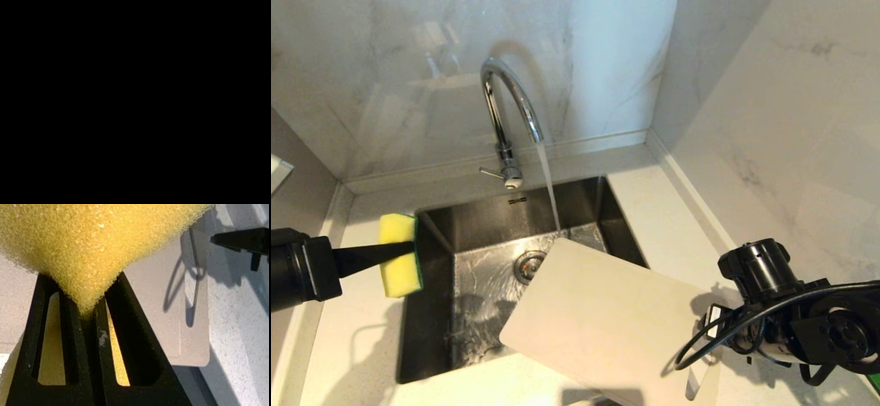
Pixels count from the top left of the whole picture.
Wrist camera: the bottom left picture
**If I'm looking through this camera, how far away is the surface at x=170, y=320?**
44.1 cm.

**I need to know: is the surface at x=253, y=399 nearer the camera than the surface at x=185, y=330 is?**
Nope.

**What is the depth value of the surface at x=217, y=218?**
53.7 cm.

**In this image, is the surface at x=240, y=337 over 90 cm away from the camera?**
Nope.

**How far into the scene is the surface at x=222, y=289, counting from the camera?**
52.1 cm.

**Q: distance between the surface at x=185, y=330 and the surface at x=222, y=289?**
9.1 cm.

